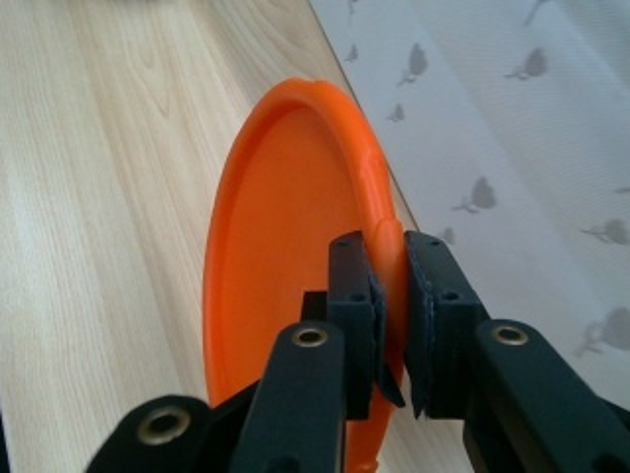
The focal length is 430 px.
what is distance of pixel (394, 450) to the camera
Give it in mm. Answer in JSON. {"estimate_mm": 249}
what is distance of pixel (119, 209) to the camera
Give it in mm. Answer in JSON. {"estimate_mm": 289}
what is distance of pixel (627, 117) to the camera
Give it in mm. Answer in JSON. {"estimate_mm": 153}
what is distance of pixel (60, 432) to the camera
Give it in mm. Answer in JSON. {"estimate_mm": 231}
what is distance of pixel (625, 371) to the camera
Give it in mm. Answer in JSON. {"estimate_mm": 178}
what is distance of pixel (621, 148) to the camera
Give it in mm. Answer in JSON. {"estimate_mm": 157}
